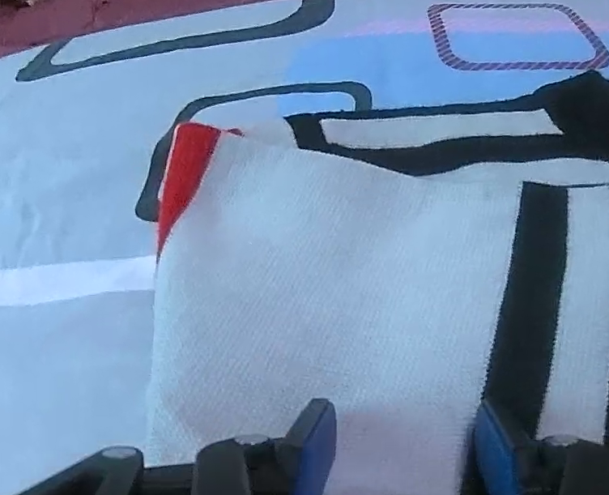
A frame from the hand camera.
Estimate depth: the point at (585, 161). -> 24.1cm
Which of the two, the point at (330, 167) or the point at (91, 356), is further from the camera? -> the point at (330, 167)
What depth does the camera see the point at (44, 359) at? -> 20.6cm
